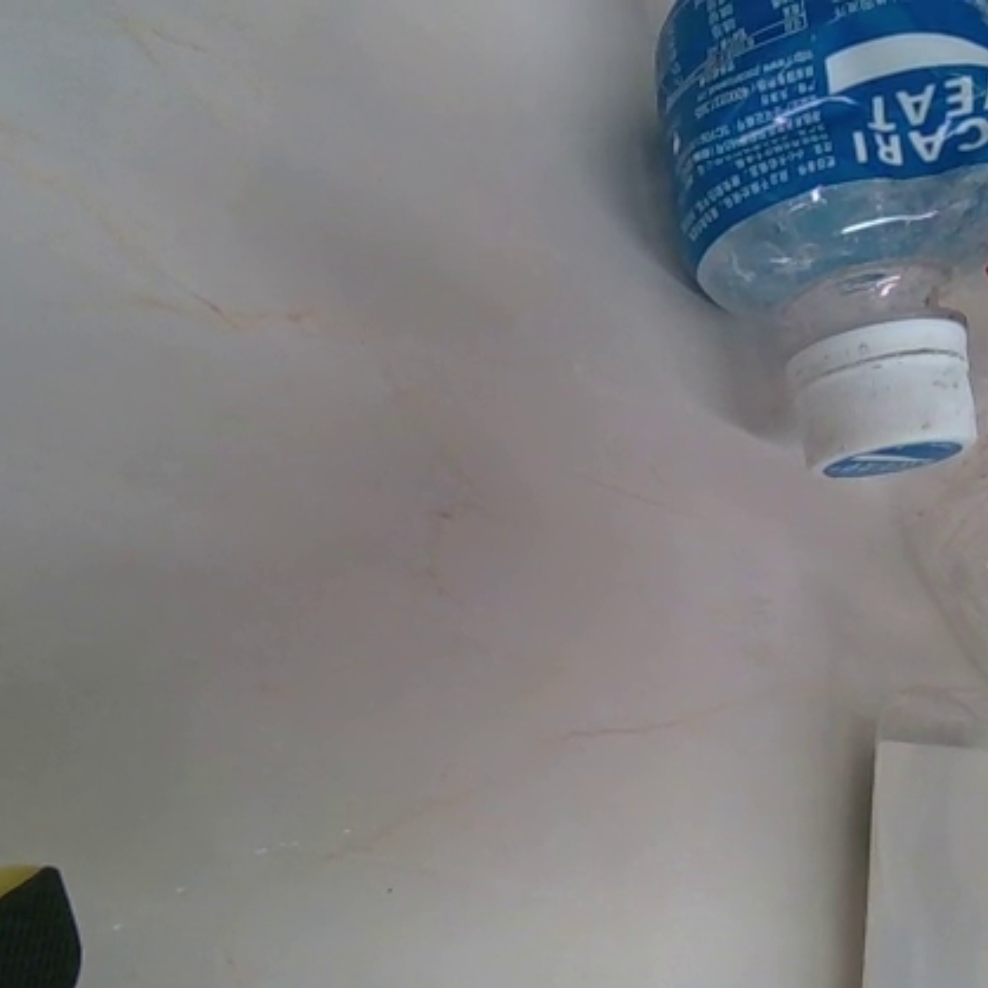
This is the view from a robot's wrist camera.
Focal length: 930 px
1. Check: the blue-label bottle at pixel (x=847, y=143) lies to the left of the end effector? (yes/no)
No.
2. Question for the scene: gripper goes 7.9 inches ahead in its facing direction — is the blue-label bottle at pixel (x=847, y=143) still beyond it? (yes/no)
No.
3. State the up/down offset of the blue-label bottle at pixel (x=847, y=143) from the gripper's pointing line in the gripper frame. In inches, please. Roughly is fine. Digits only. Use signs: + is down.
-3
